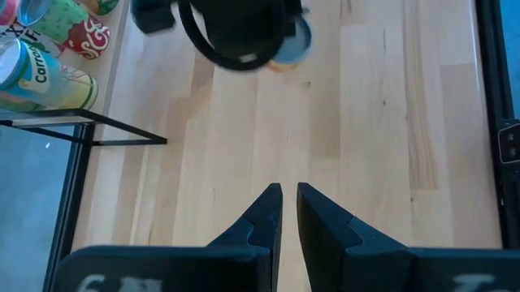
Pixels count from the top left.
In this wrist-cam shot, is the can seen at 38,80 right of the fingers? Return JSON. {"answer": false}
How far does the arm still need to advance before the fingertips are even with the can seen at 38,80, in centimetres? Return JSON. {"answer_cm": 23.1}
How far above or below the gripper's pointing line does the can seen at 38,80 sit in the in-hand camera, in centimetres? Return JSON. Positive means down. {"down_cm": -2.5}
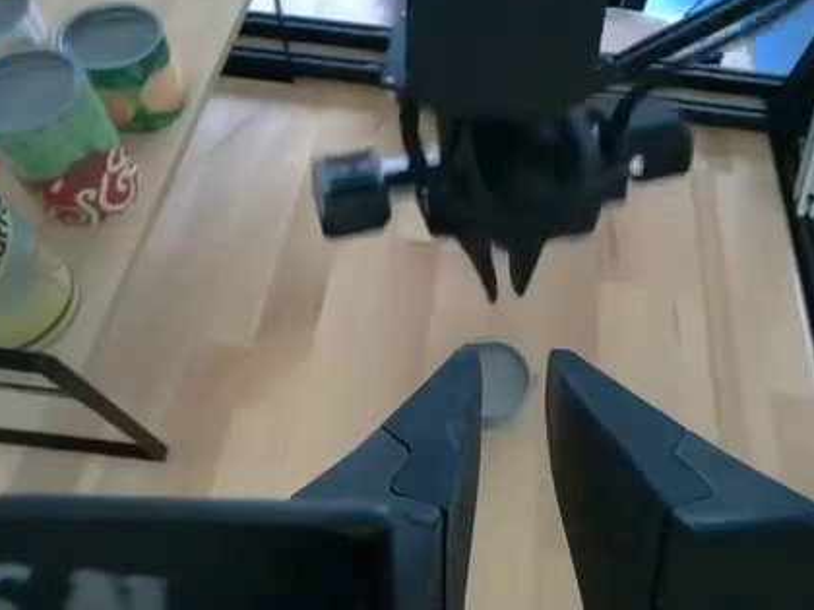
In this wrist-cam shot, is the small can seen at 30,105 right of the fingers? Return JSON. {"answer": false}
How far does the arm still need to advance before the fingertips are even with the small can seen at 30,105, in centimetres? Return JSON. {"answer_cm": 24.8}
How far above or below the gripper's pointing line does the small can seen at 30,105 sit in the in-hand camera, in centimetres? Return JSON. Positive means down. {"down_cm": -2.4}
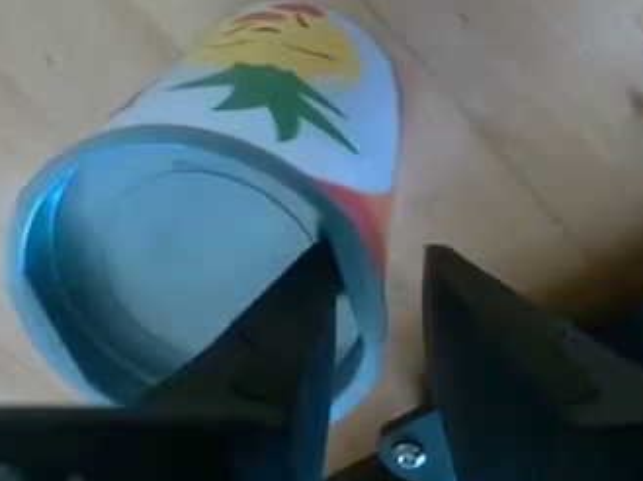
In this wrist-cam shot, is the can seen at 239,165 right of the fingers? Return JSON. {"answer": false}
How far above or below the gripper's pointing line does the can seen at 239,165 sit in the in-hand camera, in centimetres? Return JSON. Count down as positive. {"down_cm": -2.2}
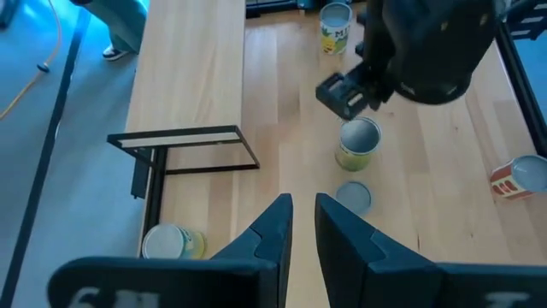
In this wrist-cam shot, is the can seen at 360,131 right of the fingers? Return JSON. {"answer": true}
